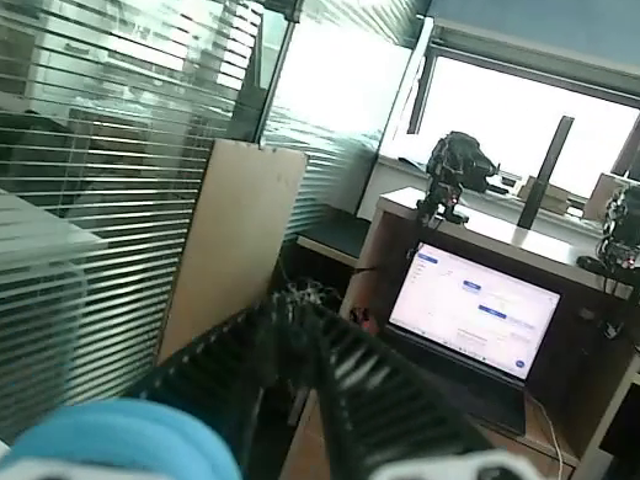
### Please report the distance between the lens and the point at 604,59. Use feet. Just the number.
5.9

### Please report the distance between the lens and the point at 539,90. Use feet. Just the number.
6.6

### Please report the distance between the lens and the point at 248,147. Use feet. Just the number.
4.0

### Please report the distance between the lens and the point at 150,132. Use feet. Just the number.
3.3

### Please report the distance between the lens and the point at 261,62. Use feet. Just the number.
4.0

